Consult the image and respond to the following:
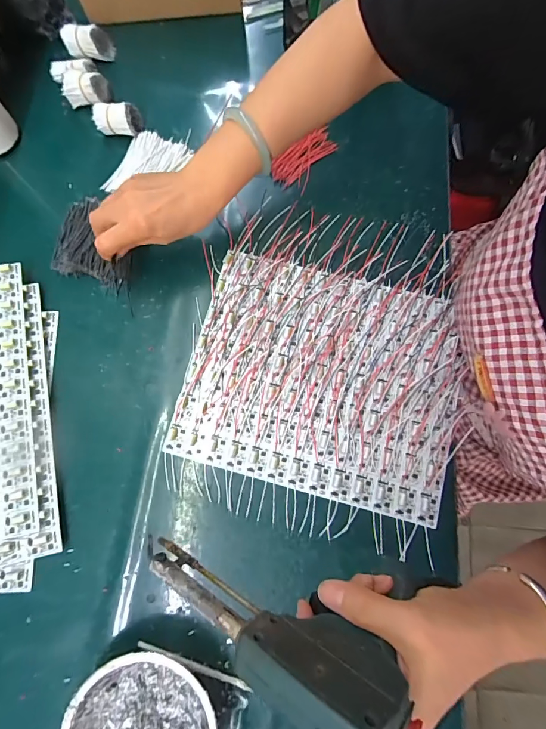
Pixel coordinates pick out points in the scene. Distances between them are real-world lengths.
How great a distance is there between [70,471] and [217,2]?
2.023ft

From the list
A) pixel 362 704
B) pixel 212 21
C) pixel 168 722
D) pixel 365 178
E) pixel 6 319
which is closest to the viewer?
pixel 362 704

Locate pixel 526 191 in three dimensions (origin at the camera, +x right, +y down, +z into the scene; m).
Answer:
(0.178, -0.121, 0.256)

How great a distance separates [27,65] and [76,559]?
0.625 metres

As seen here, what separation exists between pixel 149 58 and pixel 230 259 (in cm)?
33.8

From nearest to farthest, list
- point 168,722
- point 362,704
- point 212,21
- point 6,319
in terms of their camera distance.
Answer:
point 362,704 < point 168,722 < point 6,319 < point 212,21

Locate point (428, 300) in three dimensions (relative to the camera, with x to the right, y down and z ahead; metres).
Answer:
(0.175, -0.072, 0.409)

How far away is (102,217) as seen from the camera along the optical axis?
360 millimetres

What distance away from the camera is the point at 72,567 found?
363mm

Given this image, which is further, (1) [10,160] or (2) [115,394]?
(1) [10,160]

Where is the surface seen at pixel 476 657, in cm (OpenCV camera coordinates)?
(12.2, 17.5, 21.8)

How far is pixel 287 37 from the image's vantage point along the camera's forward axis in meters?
0.474

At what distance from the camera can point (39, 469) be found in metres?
0.370

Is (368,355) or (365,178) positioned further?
(365,178)

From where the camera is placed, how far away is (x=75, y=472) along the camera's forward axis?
384 mm

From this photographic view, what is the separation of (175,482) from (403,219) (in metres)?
0.399

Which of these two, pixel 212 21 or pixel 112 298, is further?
pixel 212 21

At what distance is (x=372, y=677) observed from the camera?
0.193 meters

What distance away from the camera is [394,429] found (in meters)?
0.384

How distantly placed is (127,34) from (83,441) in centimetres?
54.4

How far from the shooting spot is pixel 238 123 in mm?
343

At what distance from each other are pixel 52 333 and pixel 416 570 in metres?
0.462

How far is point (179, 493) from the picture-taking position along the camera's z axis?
14.99 inches
